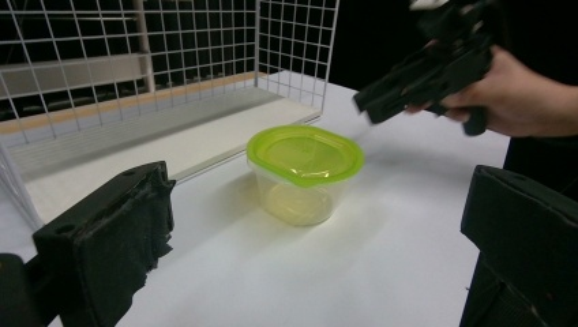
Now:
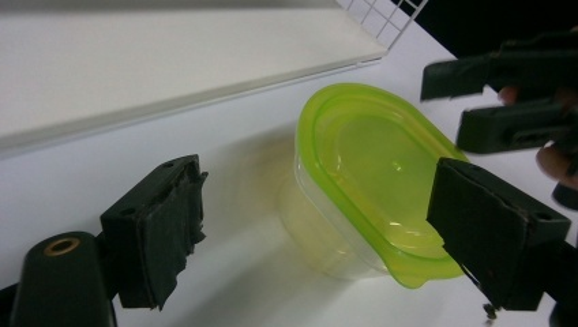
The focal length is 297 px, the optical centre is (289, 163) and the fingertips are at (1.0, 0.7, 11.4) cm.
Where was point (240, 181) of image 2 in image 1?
[233, 200]
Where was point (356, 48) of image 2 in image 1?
[300, 115]
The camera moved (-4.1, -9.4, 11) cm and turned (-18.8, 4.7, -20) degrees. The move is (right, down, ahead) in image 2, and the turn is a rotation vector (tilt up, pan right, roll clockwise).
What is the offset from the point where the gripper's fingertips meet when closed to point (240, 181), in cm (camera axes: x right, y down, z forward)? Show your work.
Match in image 1: (233, 200)
Lens distortion: small
With the camera's turn undone = (233, 200) rotated by (18.8, -4.7, 20) degrees = (214, 76)
Parallax in y = 76 - 181 = -105 px
Pixels from centre = 76 - 163 = -87 px
Depth = (focal length * move down - pixels from centre * move ahead) / parallax = (297 * (-9.4) - (-87) * 11) / (-105) = (-2791.8 - (-957)) / (-105) = -1834.8 / (-105) = 17.5 cm
Right of the camera = (x - centre x) * depth / focal length = (240 - 289) * 17.5 / 297 = -2.9 cm
Down from the camera = (y - centre y) * depth / focal length = (181 - 163) * 17.5 / 297 = 1.1 cm
Offset = (right, down, depth) - fingertips = (-2.9, 1.1, 17.5) - (1.0, 0.7, 11.4) = (-3.9, 0.4, 6.1) cm
Would the fingertips close on that exact spot? no
